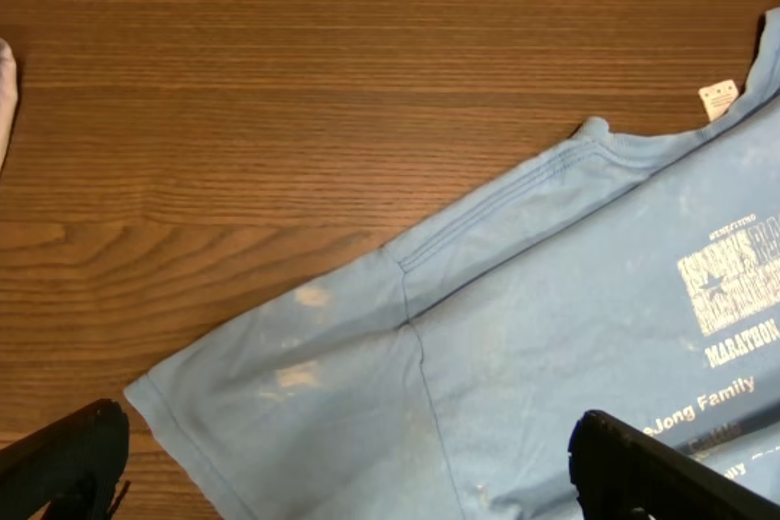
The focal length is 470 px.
Input: If you kept only the pixel columns with index below width / 2, would the white size tag near (718, 94) still be visible?
Output: no
Input: Splitting the image down the middle and listing items per half, on which half's list, right or left, does the white size tag near (718, 94) appear?
Output: right
